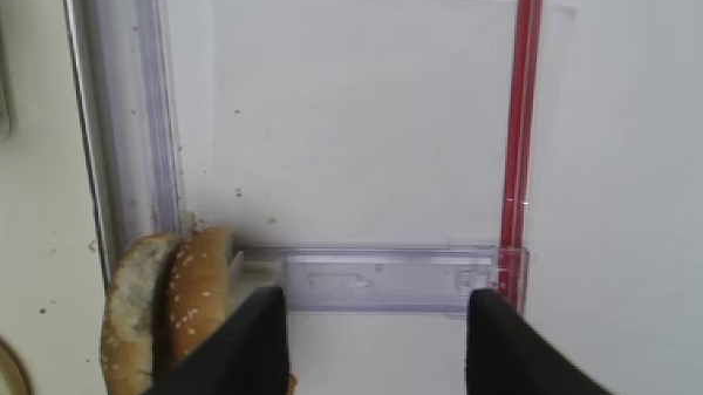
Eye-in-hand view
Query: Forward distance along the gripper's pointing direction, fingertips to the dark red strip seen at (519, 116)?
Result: approximately 150 mm
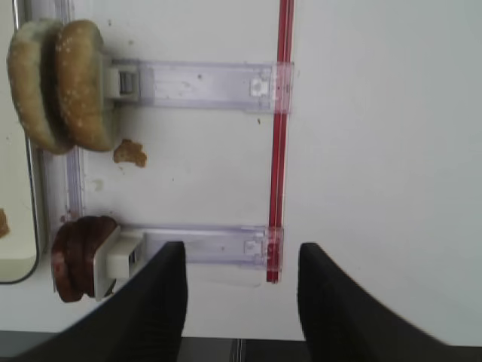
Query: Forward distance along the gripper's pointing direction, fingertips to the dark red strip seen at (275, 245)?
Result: approximately 166 mm
